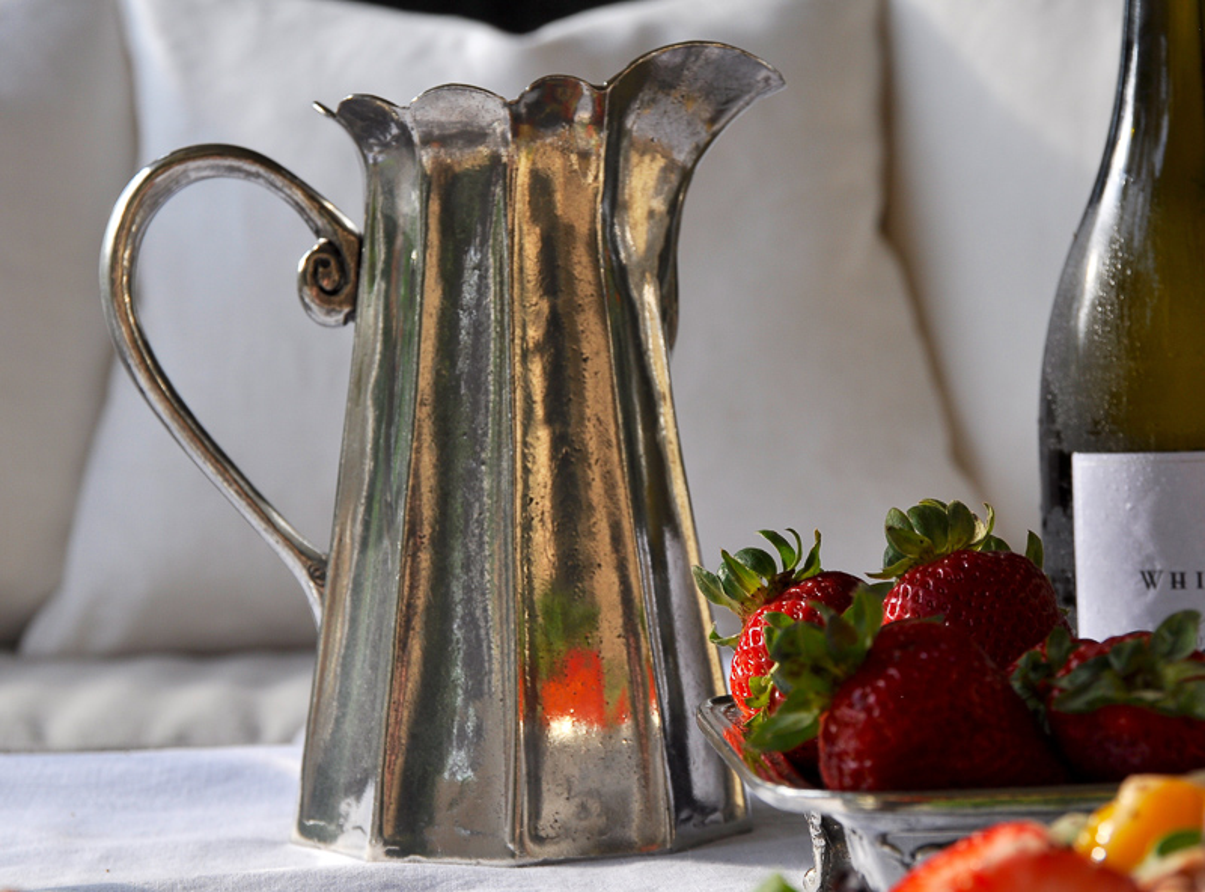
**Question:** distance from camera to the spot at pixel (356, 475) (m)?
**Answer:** 0.593

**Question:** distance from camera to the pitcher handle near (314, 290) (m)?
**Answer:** 0.611

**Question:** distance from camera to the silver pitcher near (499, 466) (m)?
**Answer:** 0.563

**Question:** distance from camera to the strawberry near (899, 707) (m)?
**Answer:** 0.423

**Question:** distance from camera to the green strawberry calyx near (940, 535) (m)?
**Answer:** 0.524

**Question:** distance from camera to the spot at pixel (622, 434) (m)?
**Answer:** 0.577

